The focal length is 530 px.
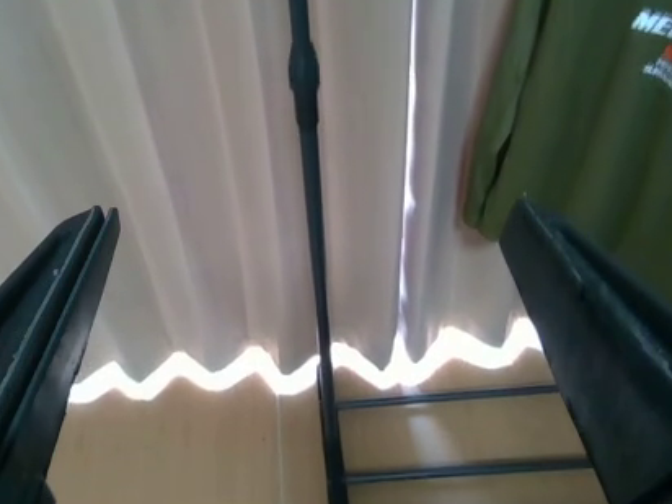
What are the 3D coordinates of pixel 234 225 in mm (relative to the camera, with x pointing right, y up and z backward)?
(-185, 47, -939)

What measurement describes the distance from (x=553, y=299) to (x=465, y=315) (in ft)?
3.50

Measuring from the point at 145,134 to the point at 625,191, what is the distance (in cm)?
65.0

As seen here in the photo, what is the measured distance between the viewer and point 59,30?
66.5cm

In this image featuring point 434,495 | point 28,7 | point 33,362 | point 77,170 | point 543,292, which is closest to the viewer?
point 33,362

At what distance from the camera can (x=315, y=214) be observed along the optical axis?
693 mm

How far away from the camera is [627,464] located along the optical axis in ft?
0.37

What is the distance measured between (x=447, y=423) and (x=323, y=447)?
0.845 ft

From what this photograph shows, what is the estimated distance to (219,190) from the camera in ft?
2.86

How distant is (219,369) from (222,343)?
0.09 m

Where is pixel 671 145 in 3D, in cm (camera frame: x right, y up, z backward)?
(37.7, 12.1, -65.6)

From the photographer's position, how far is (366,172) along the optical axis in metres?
0.87

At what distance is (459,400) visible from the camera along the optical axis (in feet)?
3.79

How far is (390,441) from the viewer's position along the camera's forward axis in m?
1.09

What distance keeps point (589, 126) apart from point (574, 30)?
122 millimetres

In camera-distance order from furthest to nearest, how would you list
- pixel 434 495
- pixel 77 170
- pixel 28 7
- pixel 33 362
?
1. pixel 434 495
2. pixel 77 170
3. pixel 28 7
4. pixel 33 362

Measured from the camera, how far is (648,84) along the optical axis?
25.25 inches

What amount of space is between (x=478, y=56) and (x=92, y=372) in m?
1.03

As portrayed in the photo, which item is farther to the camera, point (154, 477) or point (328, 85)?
point (154, 477)

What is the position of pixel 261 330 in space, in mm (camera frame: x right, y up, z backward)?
(-165, -169, -1152)

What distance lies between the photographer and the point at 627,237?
29.99 inches

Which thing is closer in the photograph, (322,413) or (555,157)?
(555,157)
